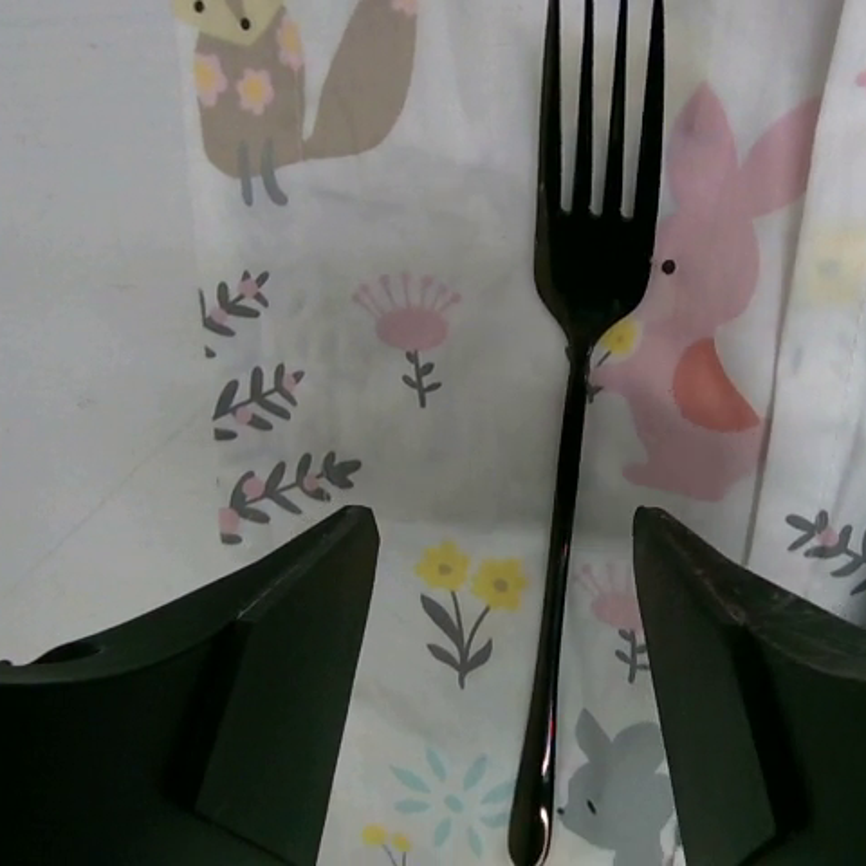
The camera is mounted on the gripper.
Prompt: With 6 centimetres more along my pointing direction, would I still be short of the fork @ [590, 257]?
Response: no

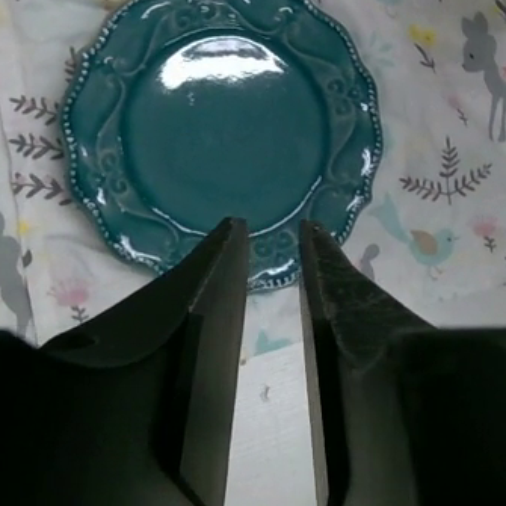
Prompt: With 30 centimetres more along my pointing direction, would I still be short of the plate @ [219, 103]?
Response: no

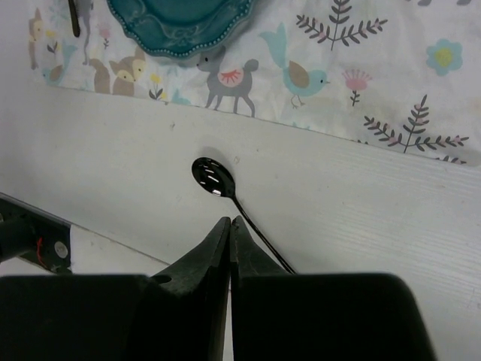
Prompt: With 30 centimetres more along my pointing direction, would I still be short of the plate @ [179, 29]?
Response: no

